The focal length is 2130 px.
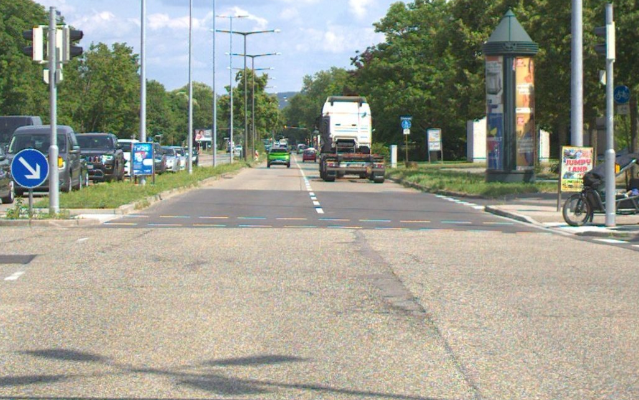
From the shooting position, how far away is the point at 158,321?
49.6 ft

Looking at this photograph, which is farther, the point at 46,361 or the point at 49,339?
the point at 49,339

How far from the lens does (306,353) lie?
1338 centimetres

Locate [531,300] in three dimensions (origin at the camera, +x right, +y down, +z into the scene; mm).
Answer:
(1677, 788, 16979)

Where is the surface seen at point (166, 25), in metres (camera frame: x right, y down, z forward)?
(-4.14, -4.68, 57.56)

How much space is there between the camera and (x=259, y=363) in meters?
12.8

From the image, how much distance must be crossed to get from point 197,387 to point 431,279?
25.0 ft

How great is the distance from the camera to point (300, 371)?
1245 centimetres

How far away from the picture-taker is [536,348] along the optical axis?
13.9 metres

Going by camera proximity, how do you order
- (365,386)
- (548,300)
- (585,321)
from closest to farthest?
(365,386) → (585,321) → (548,300)

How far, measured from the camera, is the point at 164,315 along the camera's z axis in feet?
51.4

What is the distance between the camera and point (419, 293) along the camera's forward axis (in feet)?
58.2

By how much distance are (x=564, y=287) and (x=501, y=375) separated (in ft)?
19.5

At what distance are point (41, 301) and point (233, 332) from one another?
2.67 m

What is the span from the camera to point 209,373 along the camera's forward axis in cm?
1225

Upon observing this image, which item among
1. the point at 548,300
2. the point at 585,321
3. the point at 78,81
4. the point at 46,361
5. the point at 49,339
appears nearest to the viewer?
the point at 46,361

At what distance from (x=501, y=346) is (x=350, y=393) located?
2.43 metres

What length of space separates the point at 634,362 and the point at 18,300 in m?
5.56

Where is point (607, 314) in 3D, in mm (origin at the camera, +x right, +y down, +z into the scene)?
(2123, 839, 15820)

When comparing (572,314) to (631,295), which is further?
(631,295)

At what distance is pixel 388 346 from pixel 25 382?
9.60ft

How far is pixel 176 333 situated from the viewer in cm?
1440

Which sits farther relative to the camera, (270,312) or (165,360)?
(270,312)
